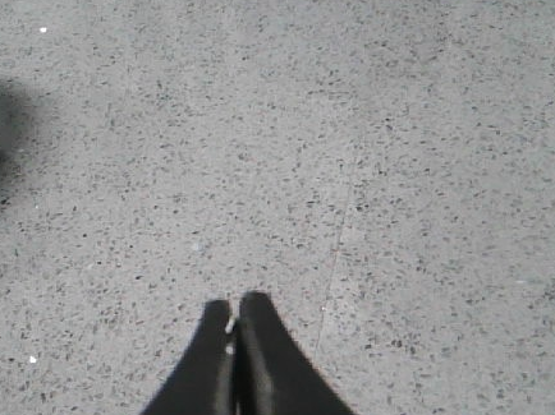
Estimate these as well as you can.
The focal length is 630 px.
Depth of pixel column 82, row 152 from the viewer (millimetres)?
about 323 millimetres

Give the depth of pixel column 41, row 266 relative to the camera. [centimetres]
about 27.8 centimetres

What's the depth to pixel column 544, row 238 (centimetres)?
about 27.2 centimetres

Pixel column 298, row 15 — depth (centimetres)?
about 38.8 centimetres

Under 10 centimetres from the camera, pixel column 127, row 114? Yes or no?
no

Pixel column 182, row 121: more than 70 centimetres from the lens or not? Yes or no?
no

